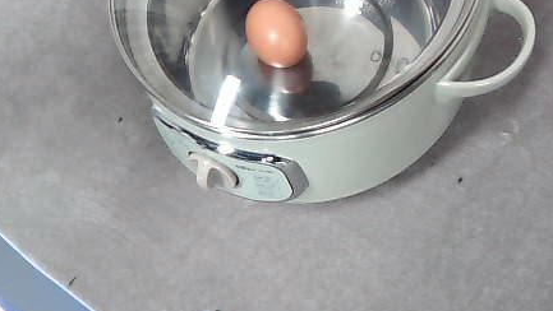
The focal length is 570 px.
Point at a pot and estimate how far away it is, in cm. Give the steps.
Position in the image: (325, 156)
Edges: (123, 57), (529, 57)
Apparent size = 529 - 123 = 406 px
Real size: about 25.0 cm
Distance = focal length * real size / apparent size = 570 * 25.0 / 406 = 35.1 cm
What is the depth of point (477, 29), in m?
0.343
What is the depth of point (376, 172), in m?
0.402
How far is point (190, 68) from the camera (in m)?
0.472
